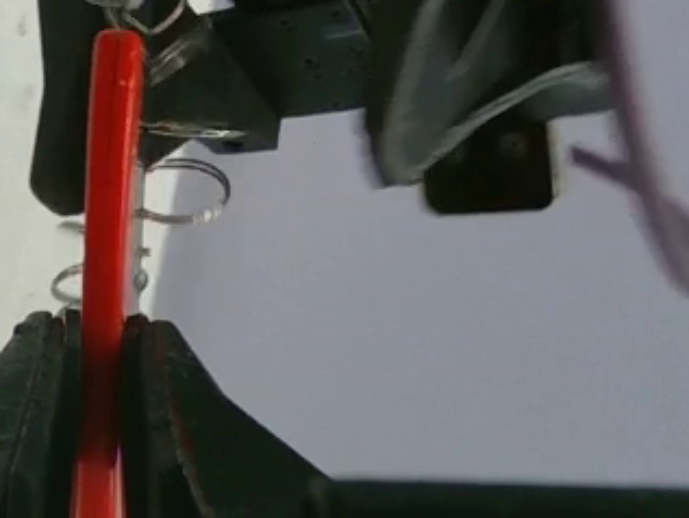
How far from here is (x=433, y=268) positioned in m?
0.734

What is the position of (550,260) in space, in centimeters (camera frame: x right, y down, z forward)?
(14.0, 0.0, 72.2)

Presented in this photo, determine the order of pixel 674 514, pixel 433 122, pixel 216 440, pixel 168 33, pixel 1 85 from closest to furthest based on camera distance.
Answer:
pixel 674 514 < pixel 216 440 < pixel 433 122 < pixel 168 33 < pixel 1 85

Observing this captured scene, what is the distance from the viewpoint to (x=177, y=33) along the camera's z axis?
225 mm

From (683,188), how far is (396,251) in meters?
0.196

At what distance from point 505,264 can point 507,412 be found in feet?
0.344

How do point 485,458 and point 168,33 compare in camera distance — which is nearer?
point 168,33

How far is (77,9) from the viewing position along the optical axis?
200 mm

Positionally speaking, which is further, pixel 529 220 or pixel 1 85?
pixel 529 220

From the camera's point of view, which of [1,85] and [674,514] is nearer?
[674,514]

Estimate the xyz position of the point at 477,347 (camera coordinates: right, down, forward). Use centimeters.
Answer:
(8.9, 6.2, 71.9)

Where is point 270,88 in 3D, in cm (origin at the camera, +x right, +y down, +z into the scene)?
(-2.2, -4.9, 27.4)

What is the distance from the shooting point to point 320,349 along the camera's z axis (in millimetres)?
738

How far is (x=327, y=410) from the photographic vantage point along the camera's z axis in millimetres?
728

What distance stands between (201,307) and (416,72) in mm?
617

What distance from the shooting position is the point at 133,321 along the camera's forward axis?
12.9 centimetres

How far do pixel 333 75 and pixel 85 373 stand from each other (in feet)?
0.534

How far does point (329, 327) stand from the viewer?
740 mm

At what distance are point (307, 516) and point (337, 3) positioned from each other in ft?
0.699

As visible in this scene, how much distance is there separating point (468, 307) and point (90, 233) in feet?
2.013

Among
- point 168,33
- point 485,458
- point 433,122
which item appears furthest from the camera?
point 485,458

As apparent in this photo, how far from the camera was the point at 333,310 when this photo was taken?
741mm

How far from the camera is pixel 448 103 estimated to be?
0.178 metres
